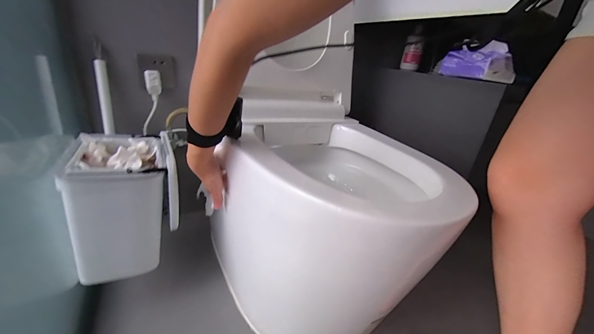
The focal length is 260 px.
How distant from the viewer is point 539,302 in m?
0.34

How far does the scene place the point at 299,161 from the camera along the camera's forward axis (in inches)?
26.38

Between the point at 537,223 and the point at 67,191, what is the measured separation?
0.66 meters

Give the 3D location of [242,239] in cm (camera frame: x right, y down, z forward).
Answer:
(-11.8, 15.8, 55.7)

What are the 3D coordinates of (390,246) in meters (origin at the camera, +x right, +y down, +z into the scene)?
(0.198, 0.169, 0.542)

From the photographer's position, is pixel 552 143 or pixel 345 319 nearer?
pixel 552 143

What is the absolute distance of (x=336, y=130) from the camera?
66.3cm

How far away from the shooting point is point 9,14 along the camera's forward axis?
0.42 m

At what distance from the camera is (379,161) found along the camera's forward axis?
63.4 centimetres

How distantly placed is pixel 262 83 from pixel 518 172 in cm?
50.5

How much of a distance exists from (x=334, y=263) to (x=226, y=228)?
24.7 cm

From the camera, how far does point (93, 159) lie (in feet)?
1.67

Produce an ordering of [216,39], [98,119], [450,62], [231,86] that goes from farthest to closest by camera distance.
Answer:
1. [98,119]
2. [450,62]
3. [231,86]
4. [216,39]

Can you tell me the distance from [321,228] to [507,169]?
1.142ft

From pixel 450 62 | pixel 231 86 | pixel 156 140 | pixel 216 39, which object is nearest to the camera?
pixel 216 39

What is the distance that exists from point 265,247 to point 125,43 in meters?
0.64

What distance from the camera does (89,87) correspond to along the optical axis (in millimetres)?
764

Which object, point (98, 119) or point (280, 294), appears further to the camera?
point (98, 119)

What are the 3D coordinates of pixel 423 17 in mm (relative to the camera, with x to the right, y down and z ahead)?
(328, -386, 665)

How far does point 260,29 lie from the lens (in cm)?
24.9

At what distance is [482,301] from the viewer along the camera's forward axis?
576 mm

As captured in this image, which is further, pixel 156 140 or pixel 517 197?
pixel 156 140

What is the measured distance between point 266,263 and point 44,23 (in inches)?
24.51
